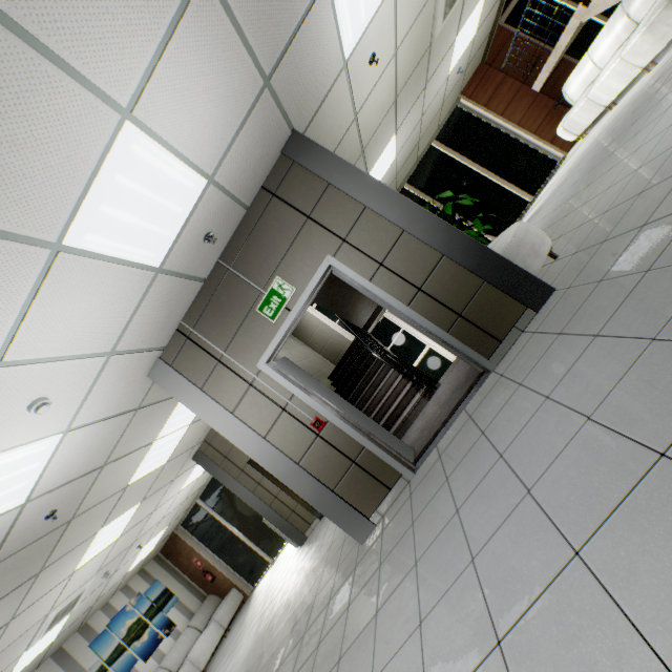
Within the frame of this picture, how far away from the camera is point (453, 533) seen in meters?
2.23

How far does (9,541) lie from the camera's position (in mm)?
3844

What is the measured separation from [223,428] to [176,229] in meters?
2.31

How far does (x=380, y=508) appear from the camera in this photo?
3.77m

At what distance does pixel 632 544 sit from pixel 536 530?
1.60 ft

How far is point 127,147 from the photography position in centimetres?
231

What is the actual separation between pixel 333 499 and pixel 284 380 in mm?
1470

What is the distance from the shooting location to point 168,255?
330cm

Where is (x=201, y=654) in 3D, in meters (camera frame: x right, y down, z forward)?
(-3.54, 8.36, 8.81)

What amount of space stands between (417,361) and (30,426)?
28.0ft

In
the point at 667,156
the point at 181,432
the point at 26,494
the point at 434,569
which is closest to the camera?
the point at 434,569

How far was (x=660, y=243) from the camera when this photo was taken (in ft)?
7.14

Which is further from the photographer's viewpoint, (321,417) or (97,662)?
(97,662)

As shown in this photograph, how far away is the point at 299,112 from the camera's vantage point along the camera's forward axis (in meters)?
3.71

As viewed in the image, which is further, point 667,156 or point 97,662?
point 97,662

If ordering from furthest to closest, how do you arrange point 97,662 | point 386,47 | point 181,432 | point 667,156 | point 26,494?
point 97,662 > point 181,432 > point 386,47 > point 26,494 > point 667,156

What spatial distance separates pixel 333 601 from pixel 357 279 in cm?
340

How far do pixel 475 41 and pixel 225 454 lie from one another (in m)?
11.1

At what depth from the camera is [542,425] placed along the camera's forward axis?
2090mm

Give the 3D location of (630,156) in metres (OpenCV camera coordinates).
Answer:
(3.39, -2.06, 3.87)

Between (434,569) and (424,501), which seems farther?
(424,501)

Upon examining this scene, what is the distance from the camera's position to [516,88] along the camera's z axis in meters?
9.02

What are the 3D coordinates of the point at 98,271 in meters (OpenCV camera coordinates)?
(-1.91, -0.52, 2.70)
